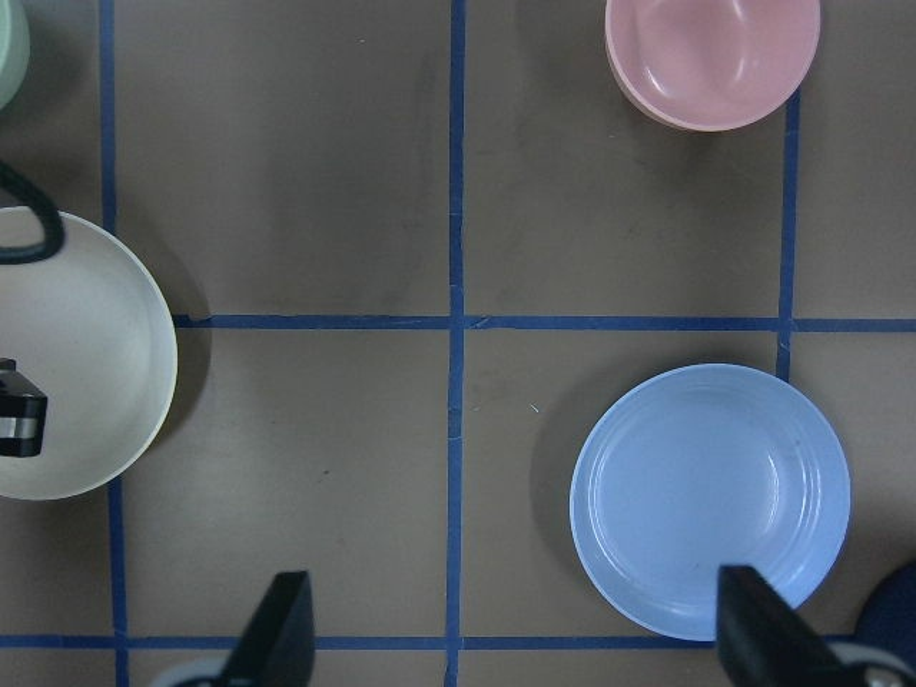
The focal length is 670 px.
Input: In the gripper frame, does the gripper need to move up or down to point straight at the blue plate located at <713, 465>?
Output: Move the gripper down.
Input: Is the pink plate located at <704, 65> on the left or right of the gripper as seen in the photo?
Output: For the pink plate located at <704, 65>, it's right.
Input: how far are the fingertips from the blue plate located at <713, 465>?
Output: 37.1 centimeters in a straight line.
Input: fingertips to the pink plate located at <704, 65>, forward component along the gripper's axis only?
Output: Close to 32.8 centimeters.
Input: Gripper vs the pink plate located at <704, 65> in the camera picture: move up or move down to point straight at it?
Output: Needs to go up.
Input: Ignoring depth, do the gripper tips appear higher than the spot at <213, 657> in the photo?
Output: Yes.
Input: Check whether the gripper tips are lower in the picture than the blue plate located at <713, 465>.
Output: Yes.
